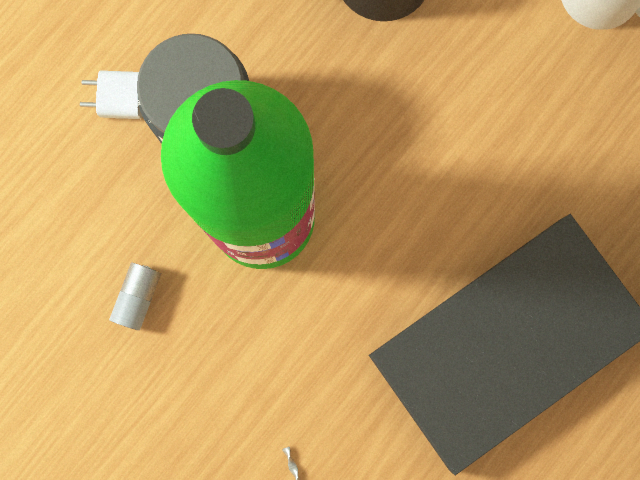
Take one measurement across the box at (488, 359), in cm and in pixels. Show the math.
Physical size ≈ 19.7 cm
Opposite edges: (411, 415), (613, 271)
Apparent size = √((613 - 411)² + (415 - 271)²) = 248 px
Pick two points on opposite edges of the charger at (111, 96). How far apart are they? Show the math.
Physical size ≈ 3.8 cm
Opposite edges: (111, 117), (113, 71)
Apparent size = √((113 - 111)² + (117 - 71)²) = 46 px
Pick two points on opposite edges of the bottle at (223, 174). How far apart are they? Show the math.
Physical size ≈ 8.5 cm
Opposite edges: (163, 174), (313, 174)
Apparent size = 313 - 163 = 150 px
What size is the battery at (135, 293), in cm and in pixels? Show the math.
Physical size ≈ 5.0 cm
Opposite edges: (124, 325), (146, 266)
Apparent size = √((146 - 124)² + (325 - 266)²) = 63 px
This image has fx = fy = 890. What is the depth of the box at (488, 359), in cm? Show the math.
Distance from the camera = focal length × physical size / apparent size = 890 × 19.7 / 248 = 70.7 cm
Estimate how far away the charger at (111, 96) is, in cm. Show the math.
Distance from the camera = focal length × physical size / apparent size = 890 × 3.8 / 46 = 73.5 cm
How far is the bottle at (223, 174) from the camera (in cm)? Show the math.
Distance from the camera = focal length × physical size / apparent size = 890 × 8.5 / 150 = 50.4 cm
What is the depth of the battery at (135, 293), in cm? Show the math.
Distance from the camera = focal length × physical size / apparent size = 890 × 5.0 / 63 = 70.6 cm
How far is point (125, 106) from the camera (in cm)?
72.9
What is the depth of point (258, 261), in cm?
67.3
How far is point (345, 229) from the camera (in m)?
0.739
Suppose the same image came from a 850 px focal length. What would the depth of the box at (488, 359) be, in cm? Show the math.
Distance from the camera = focal length × physical size / apparent size = 850 × 19.7 / 248 = 67.5 cm
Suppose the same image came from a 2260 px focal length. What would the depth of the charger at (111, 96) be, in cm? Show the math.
Distance from the camera = focal length × physical size / apparent size = 2260 × 3.8 / 46 = 186.7 cm
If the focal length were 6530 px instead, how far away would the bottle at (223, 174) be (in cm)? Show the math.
Distance from the camera = focal length × physical size / apparent size = 6530 × 8.5 / 150 = 370.0 cm
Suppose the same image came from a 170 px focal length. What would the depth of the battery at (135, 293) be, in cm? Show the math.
Distance from the camera = focal length × physical size / apparent size = 170 × 5.0 / 63 = 13.5 cm
